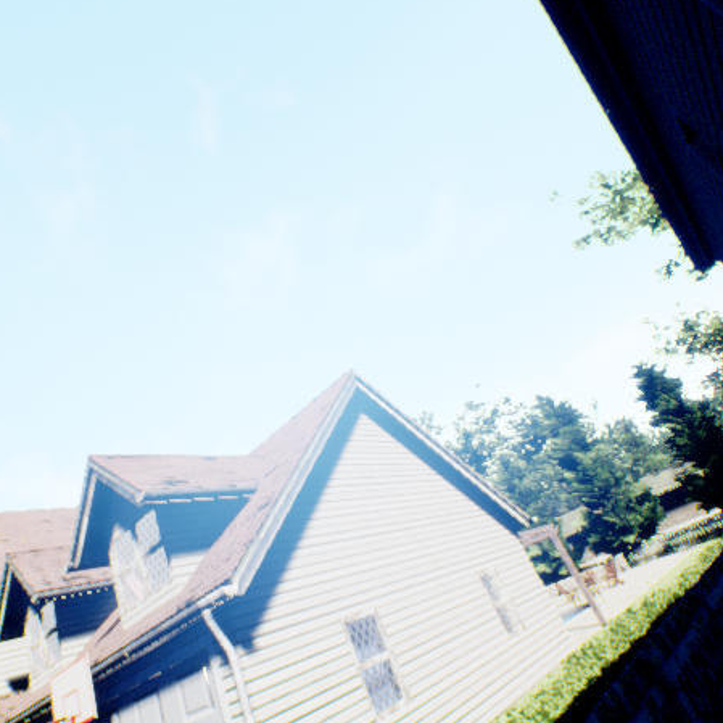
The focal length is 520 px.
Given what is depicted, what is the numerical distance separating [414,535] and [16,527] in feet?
50.3

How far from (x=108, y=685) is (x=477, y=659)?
7.21 metres

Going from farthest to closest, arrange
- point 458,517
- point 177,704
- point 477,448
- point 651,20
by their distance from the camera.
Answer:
1. point 477,448
2. point 458,517
3. point 177,704
4. point 651,20

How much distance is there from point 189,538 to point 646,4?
9357 mm

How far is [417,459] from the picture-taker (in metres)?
13.6

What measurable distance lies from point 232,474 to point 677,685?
8.22 m

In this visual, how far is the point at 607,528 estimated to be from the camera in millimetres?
38158

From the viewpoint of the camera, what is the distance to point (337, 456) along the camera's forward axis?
11180mm

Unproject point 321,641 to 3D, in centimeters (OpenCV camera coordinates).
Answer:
(-66, 447, 792)

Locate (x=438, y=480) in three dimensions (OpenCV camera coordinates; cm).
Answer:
(198, 320, 1375)

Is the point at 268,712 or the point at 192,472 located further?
the point at 192,472

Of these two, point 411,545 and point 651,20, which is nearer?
point 651,20

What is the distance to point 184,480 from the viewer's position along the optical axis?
9366 mm

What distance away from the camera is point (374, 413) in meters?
13.5

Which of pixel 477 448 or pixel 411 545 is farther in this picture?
pixel 477 448

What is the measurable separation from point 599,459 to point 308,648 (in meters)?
38.2

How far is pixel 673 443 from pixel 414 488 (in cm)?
3264

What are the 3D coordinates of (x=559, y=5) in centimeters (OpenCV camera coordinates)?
(197, -359, 565)

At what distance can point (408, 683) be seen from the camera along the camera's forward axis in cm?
872

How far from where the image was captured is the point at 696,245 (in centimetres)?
1229

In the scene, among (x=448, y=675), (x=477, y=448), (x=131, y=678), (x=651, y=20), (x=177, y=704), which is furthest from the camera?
(x=477, y=448)

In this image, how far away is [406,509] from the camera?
1186 cm

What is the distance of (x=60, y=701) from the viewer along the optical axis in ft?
29.5
